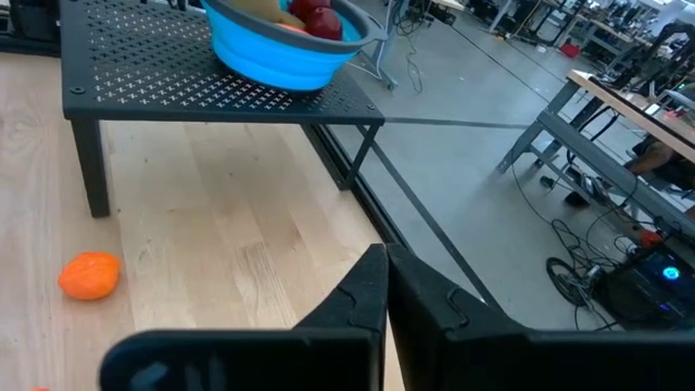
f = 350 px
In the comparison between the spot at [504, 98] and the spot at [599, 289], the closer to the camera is the spot at [599, 289].
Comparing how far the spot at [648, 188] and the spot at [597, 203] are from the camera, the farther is the spot at [597, 203].
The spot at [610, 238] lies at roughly 2.61 m from the camera.
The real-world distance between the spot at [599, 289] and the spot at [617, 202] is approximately 0.83 m.
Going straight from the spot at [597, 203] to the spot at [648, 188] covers 0.42 m.
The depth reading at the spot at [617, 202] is 2.51 m.
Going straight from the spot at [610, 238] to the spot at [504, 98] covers 2.08 m.
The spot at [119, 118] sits 0.29 m from the camera.
